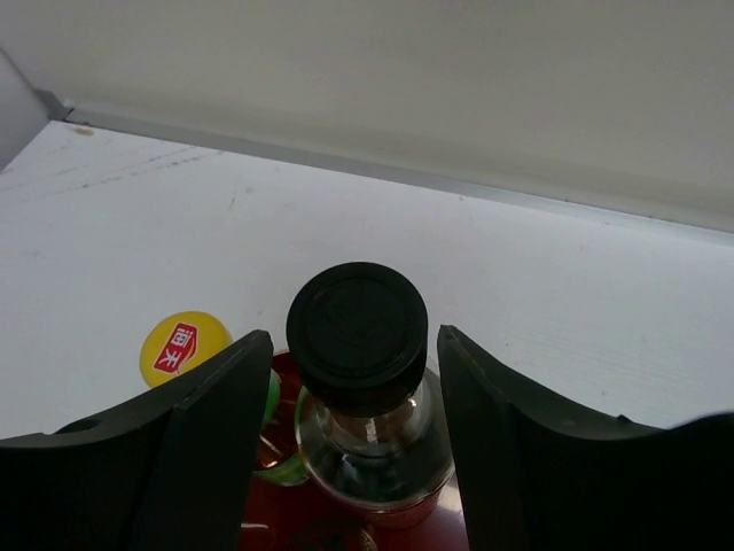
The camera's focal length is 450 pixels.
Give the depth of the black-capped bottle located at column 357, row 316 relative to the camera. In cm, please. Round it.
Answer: 11 cm or so.
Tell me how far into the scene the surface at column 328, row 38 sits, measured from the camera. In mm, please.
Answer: The surface at column 328, row 38 sits about 382 mm away.
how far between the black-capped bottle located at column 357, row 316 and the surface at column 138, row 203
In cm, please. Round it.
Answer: Estimated: 44 cm.
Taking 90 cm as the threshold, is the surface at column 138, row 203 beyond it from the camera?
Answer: no
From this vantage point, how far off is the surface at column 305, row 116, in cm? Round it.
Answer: That's 47 cm.
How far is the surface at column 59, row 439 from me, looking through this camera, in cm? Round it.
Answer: 6 cm.
